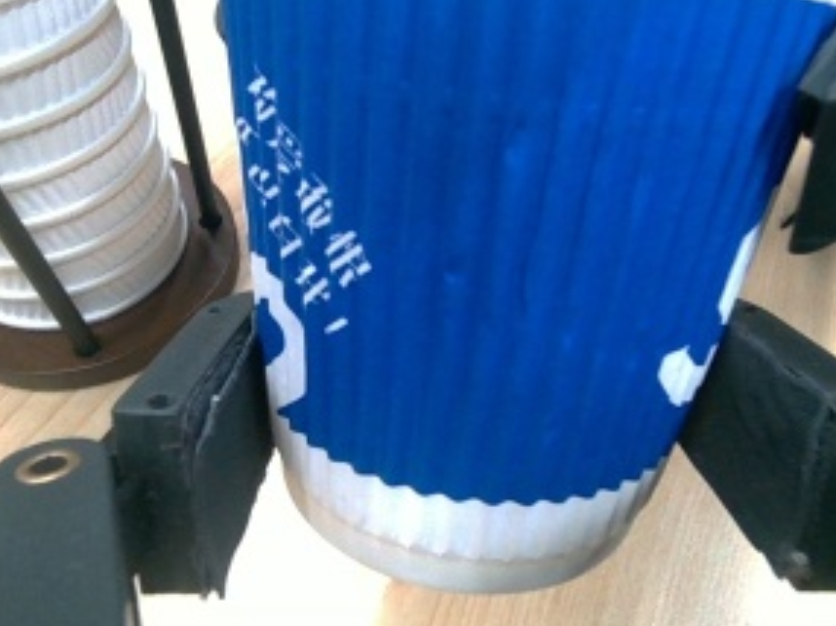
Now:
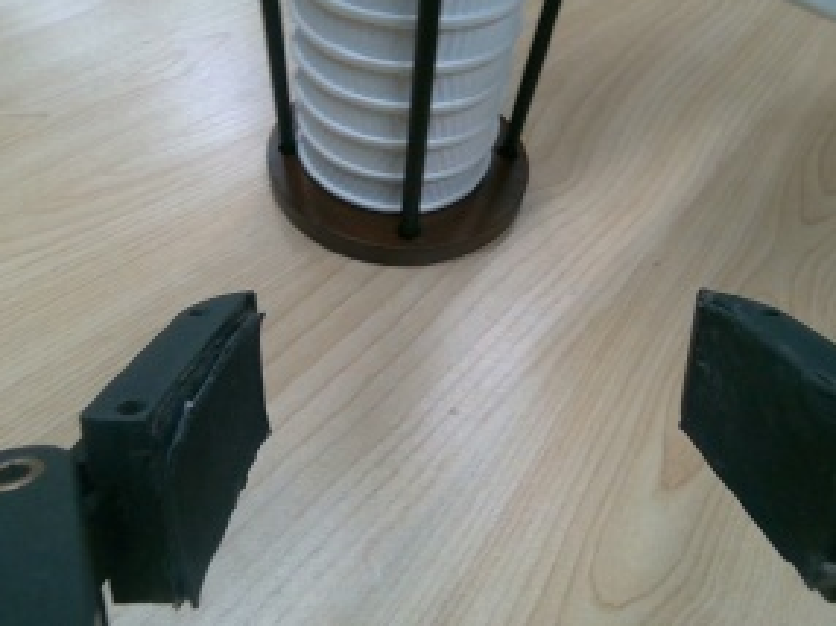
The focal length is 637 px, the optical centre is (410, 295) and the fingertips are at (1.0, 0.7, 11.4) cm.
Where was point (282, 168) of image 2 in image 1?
out of view
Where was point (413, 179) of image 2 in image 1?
[65, 294]
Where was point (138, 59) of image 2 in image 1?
out of view
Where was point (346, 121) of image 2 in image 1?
out of view
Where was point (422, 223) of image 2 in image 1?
[99, 336]
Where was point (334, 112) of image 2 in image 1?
out of view
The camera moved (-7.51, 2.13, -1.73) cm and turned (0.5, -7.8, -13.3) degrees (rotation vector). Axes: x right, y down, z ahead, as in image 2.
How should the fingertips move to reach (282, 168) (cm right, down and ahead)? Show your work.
Same point in image 1: out of view, so can't triangulate
Depth: about 25.0 cm
Right of the camera = (x - centre x) * depth / focal length = (282 - 410) * 25.0 / 637 = -5.0 cm
Down from the camera = (y - centre y) * depth / focal length = (168 - 295) * 25.0 / 637 = -5.0 cm
From the fingertips = (right, down, depth) - fingertips = (-5.0, -5.0, 25.0) - (1.0, 0.7, 11.4) = (-6.0, -5.7, 13.6) cm
Between the fingers? no
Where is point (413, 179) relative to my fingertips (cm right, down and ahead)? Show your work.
Same point in image 1: (65, 294)
Lens distortion: small
Corrected for the turn = (65, 294) rotated by (-0.5, 7.8, 13.3) degrees = (178, 234)
Disparity in x = 178 - 413 = -235 px
Pixels from centre = 178 - 410 = -232 px
Depth = (focal length * move right - pixels from centre * move ahead) / disparity = (637 * (-7.51) - (-232) * (-1.73)) / (-235) = (-4783.87 - 401.36) / (-235) = -5185.23 / (-235) = 22.1 cm
Right of the camera = (x - centre x) * depth / focal length = (413 - 410) * 22.1 / 637 = 0.1 cm
Down from the camera = (y - centre y) * depth / focal length = (179 - 295) * 22.1 / 637 = -4.0 cm
From the fingertips = (right, down, depth) - fingertips = (0.1, -4.0, 22.1) - (1.0, 0.7, 11.4) = (-0.9, -4.7, 10.7) cm
Between the fingers? no
